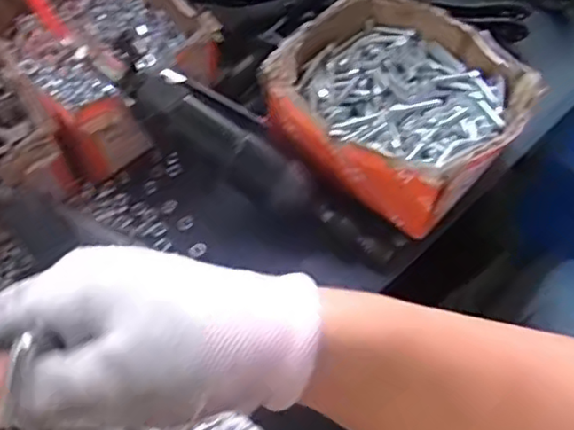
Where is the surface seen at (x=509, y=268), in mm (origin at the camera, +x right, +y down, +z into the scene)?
(243, 58, 690)

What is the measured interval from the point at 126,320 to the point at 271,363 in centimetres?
5.2

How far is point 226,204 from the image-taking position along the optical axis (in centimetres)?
45.4

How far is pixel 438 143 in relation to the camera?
446 mm

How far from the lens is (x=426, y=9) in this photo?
0.482 m

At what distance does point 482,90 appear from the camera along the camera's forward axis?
46.7cm

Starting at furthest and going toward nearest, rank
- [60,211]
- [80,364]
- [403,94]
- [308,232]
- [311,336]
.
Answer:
[403,94] > [308,232] > [60,211] > [311,336] > [80,364]

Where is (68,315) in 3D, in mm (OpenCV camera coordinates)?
(-74, 34, 212)

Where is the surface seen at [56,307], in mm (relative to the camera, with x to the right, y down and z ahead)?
(-78, 31, 211)

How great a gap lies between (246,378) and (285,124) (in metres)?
0.262

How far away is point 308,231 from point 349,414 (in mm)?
183

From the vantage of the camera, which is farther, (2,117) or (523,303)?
(523,303)

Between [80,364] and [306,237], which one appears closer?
[80,364]

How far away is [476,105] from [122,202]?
0.885 feet

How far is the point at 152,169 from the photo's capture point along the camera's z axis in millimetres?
493

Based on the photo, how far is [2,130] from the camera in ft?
1.352

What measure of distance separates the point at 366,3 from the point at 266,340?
13.62 inches

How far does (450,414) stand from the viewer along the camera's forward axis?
271mm

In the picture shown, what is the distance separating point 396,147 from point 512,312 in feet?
0.877

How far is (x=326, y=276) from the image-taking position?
0.453m

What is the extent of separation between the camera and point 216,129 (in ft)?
1.407

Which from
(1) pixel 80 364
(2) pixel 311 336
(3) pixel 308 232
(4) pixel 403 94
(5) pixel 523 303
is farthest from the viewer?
(5) pixel 523 303

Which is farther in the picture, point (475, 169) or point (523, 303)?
point (523, 303)
